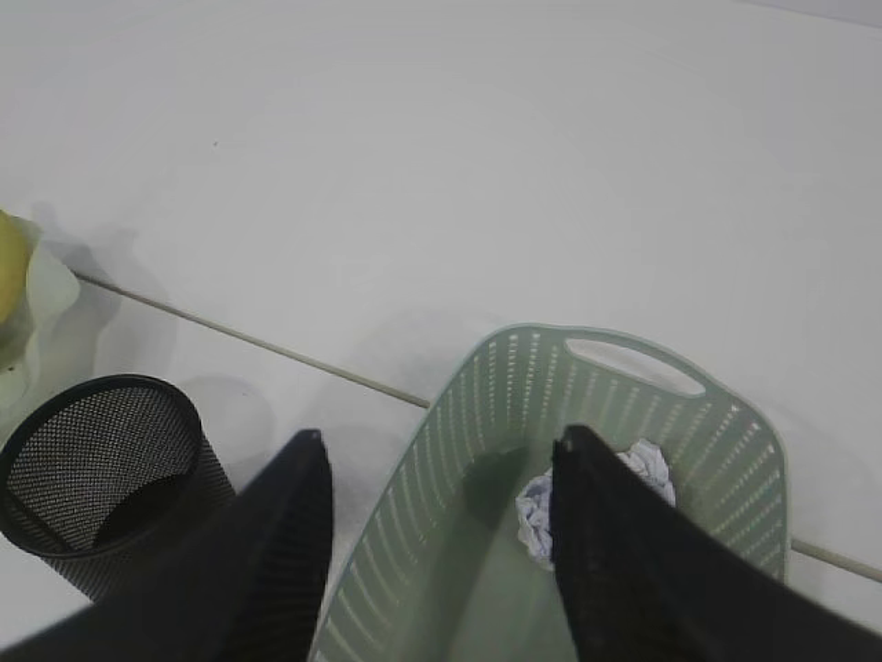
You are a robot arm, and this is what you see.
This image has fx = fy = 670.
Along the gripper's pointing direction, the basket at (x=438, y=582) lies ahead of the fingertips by 15.5 cm.
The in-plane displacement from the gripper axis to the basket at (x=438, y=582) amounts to 0.2 cm to the right and 19.7 cm down.
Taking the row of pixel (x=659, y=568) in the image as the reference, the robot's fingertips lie above it.
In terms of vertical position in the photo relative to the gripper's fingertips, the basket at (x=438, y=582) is further down.
